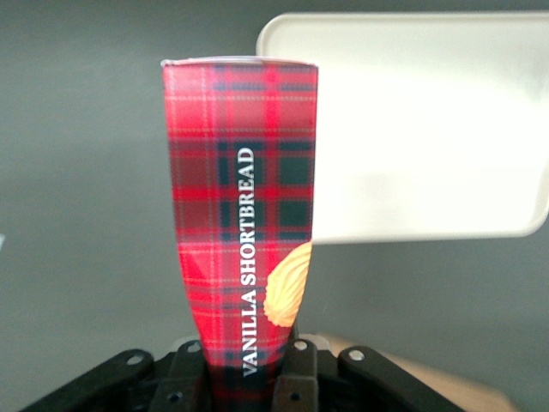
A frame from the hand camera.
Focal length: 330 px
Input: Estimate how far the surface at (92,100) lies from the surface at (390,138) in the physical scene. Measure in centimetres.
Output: Around 36 cm.
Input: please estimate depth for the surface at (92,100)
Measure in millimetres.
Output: Approximately 383 mm.
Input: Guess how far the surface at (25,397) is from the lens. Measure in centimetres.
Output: It's roughly 48 cm from the lens.
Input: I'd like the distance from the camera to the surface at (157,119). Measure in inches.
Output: Roughly 15 in from the viewpoint.
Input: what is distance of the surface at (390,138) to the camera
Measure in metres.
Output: The camera is 0.41 m from the surface at (390,138).
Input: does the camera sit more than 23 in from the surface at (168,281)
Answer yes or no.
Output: No
